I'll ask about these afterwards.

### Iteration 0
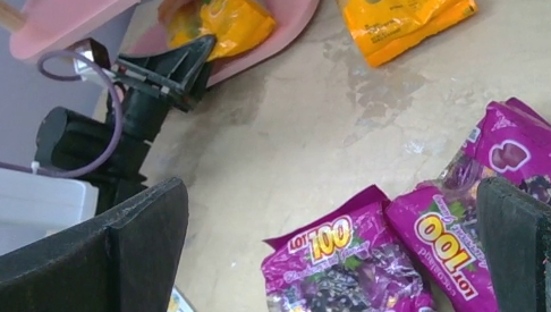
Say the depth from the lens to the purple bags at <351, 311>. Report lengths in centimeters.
41.1
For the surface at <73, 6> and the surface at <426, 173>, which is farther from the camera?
surface at <73, 6>

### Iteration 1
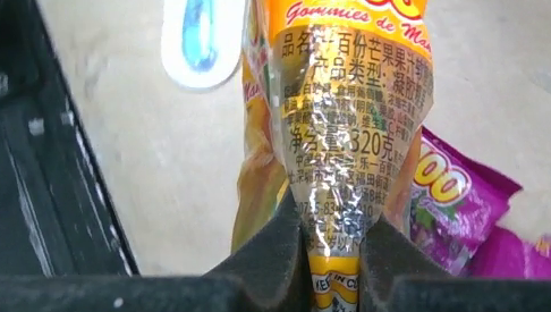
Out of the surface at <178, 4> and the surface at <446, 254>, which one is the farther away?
surface at <178, 4>
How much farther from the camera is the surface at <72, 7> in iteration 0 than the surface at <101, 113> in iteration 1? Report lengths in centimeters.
18.5
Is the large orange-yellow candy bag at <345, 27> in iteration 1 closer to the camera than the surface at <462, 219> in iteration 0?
yes

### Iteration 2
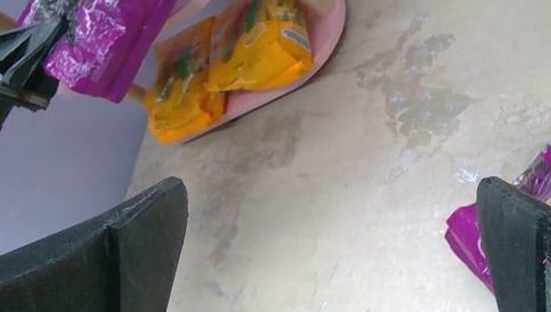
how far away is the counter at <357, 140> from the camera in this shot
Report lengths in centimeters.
54.4
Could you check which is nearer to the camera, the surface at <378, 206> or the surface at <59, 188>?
surface at <378, 206>

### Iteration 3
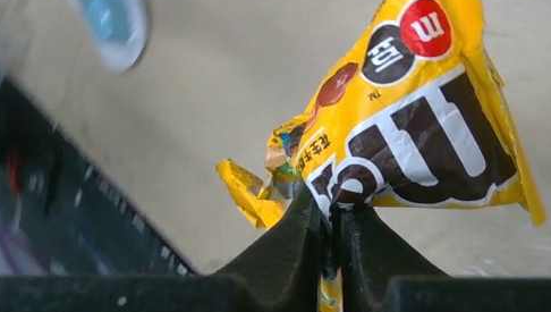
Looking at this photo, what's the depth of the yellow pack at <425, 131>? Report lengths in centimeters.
9.8
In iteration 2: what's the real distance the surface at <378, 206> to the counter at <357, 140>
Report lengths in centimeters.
8.7
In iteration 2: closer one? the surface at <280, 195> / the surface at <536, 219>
surface at <536, 219>
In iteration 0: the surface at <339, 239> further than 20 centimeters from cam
yes
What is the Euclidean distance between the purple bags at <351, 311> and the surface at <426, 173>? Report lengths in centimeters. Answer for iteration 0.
15.2
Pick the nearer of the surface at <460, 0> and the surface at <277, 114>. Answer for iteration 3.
surface at <460, 0>
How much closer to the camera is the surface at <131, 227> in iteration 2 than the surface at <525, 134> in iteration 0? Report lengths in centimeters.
23.0
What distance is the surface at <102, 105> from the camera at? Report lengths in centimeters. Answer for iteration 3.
40.8
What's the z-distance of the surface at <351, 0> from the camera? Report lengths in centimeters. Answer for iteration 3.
24.0
